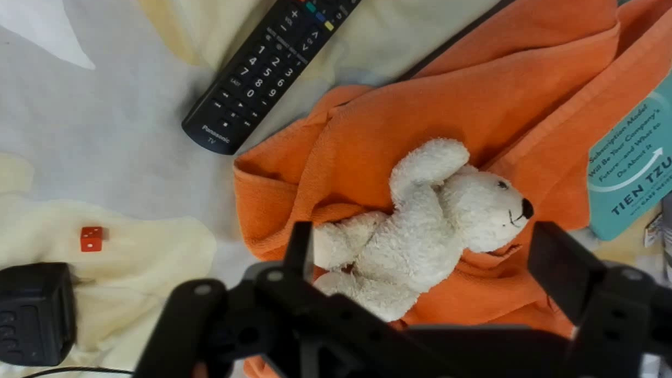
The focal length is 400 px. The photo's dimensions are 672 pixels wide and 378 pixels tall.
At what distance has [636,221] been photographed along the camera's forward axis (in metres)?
0.510

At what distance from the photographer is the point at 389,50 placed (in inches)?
13.59

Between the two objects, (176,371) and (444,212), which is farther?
(444,212)

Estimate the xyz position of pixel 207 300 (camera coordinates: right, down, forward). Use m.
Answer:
(-0.033, 0.028, 0.103)

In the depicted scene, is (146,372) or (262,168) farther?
(262,168)

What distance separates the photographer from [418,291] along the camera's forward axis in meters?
0.340

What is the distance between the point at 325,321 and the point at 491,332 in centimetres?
4.0

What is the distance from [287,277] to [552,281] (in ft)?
0.308

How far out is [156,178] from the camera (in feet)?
1.128

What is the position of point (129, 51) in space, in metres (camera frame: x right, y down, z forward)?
(-0.153, -0.102, 0.302)

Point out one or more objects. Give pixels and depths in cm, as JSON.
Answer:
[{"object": "towel", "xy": [366, 140], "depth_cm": 34.8}, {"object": "toy", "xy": [413, 237], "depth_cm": 32.1}]

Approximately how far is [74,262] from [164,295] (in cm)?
8.2

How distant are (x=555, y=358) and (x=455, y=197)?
244 mm

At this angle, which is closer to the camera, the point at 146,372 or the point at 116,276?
the point at 146,372

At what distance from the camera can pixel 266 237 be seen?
1.126 feet

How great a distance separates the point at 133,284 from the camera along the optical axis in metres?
0.379

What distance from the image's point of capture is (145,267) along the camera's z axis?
374mm

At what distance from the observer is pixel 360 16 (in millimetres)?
329
